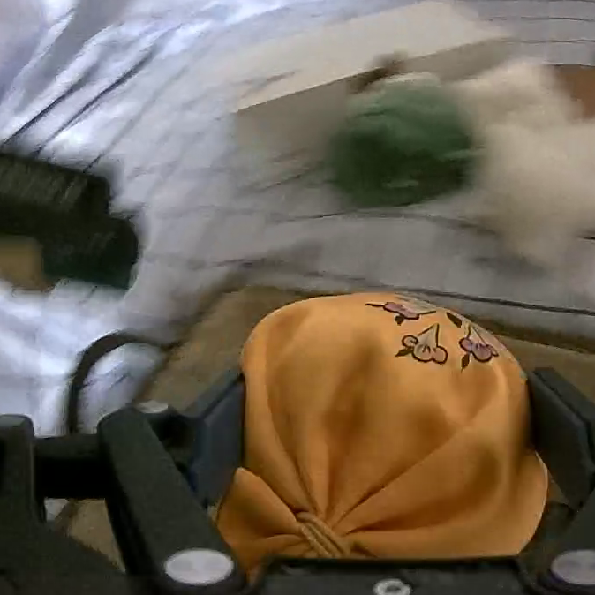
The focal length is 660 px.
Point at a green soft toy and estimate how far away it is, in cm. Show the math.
Location: (402, 154)
Edges: (376, 82), (417, 204)
Apparent size = √((417 − 376)² + (204 − 82)²) = 129 px
Physical size ≈ 6.8 cm
Distance from the camera = focal length × physical size / apparent size = 660 × 6.8 / 129 = 34.8 cm
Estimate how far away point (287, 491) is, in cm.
10.2
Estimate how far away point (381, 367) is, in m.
0.11
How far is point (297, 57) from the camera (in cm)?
38.7
